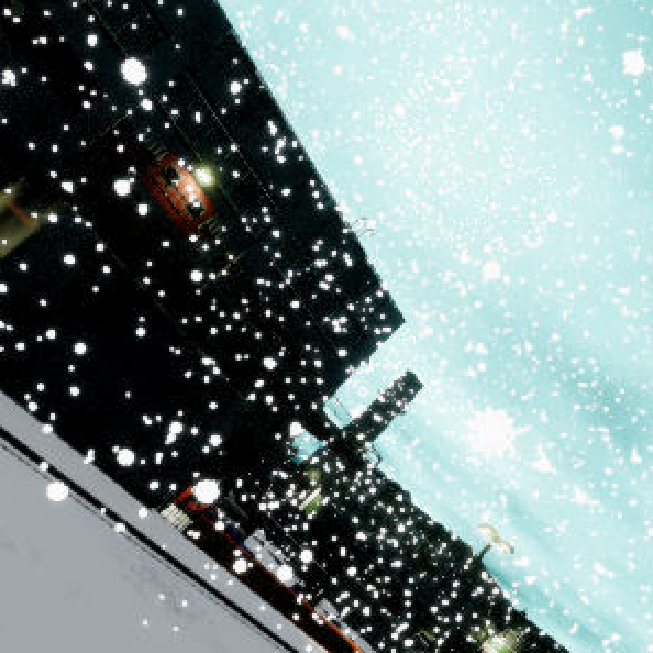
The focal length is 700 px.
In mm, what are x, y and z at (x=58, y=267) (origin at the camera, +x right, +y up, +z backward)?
(-7371, 1459, -20998)

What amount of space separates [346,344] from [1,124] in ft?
58.1

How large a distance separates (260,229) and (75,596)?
23.3 m

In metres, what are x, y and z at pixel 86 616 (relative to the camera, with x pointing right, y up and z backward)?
(-3.73, -4.59, -10.90)

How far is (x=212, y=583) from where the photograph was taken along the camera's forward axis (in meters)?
21.0

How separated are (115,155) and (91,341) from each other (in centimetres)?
898

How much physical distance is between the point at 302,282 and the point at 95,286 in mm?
13711

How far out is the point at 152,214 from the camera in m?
27.1

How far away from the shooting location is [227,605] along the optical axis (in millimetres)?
21330

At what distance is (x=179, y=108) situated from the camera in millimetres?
29914

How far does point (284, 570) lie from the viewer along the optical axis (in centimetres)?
691

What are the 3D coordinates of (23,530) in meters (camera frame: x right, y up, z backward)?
(-5.14, -3.57, -12.22)

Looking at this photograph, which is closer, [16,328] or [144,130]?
[16,328]

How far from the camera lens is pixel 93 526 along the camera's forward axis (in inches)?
655

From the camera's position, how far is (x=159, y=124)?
29547 mm

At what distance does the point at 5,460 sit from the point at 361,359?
2367cm

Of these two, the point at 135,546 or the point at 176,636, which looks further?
the point at 135,546

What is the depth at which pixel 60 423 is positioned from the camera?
22381 millimetres

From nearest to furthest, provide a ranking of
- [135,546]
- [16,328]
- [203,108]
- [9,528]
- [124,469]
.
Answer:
[9,528] → [135,546] → [16,328] → [124,469] → [203,108]

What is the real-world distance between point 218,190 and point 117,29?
21.6ft

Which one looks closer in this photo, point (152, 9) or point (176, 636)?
point (176, 636)

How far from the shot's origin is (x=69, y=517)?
51.1 feet

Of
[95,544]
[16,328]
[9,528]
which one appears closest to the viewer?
[9,528]
